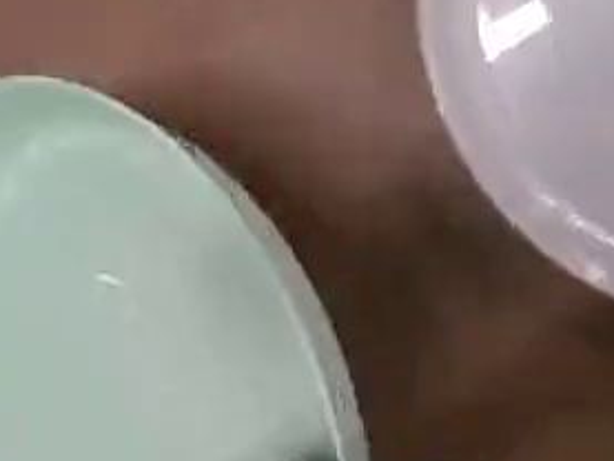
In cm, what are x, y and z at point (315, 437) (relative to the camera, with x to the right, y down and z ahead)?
(0.2, 3.9, 16.1)

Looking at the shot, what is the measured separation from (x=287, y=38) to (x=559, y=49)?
79mm

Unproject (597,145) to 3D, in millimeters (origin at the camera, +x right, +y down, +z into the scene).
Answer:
(82, -24, 234)

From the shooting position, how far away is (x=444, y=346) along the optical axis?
253mm

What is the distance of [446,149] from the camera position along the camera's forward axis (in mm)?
248

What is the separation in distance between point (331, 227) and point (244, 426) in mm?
98

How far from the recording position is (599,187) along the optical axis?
23.4 cm

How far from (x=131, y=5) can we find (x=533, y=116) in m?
0.124

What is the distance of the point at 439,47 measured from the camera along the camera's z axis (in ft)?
0.773

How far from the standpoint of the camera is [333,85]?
0.834 ft

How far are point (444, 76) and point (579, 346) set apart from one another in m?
0.088

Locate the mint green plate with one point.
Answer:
(78, 371)

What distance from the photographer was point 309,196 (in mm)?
259

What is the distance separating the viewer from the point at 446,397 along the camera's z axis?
25.4 centimetres

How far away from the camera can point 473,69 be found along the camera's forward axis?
237mm
